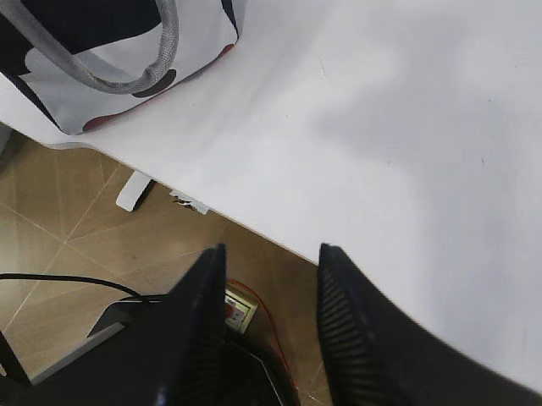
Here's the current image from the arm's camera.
(1) Determine the axial distance between the fingertips and the lunch bag at (x=128, y=59). In centimeters, please. No need to be exact.
Solution: 32 centimetres
(2) What is the vertical displacement of the lunch bag at (x=128, y=59) from the gripper axis in the end effector's frame? In centimeters, please. No need to be exact.
Solution: 2 centimetres up
(3) Which way should the end effector shift to line up with the lunch bag at (x=128, y=59), left or right?
Solution: left
